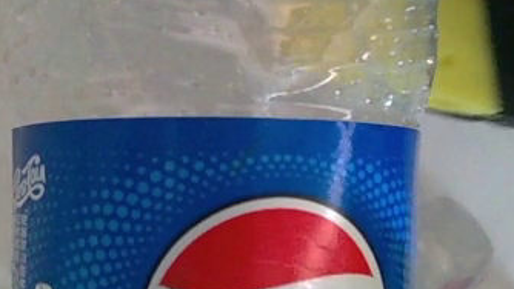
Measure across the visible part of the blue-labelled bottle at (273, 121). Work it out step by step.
Real size ≈ 4.5 cm
Edges: (19, 121), (417, 121)
Size in the image = 417 - 19 = 398 px
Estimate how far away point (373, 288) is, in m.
0.063
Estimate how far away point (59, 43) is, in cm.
6.7
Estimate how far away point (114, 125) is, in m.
0.061
